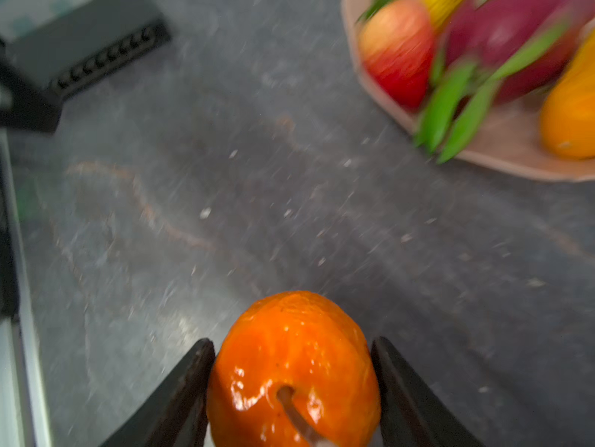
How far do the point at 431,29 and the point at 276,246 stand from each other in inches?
6.86

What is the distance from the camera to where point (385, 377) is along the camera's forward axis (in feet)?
0.271

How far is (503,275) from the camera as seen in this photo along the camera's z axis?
183mm

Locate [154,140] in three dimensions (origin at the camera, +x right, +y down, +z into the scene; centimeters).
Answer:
(-14.4, -7.8, 24.7)

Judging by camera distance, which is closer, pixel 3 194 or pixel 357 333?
pixel 357 333

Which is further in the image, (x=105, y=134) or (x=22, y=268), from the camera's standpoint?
(x=105, y=134)

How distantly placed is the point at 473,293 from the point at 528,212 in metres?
0.079

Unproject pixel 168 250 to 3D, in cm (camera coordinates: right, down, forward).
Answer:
(-10.8, 2.1, 20.7)

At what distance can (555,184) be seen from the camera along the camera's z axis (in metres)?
0.202

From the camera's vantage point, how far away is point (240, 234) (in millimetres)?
207

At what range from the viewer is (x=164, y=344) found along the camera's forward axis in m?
0.183

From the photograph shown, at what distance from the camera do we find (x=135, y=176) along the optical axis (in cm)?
23.5

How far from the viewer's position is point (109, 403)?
0.568 ft

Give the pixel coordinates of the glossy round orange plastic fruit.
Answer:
(292, 371)

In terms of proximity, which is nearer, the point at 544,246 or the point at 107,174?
the point at 544,246

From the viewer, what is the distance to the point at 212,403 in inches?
3.14

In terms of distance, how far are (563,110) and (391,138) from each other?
10.8cm

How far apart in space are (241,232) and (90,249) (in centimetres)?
13.2
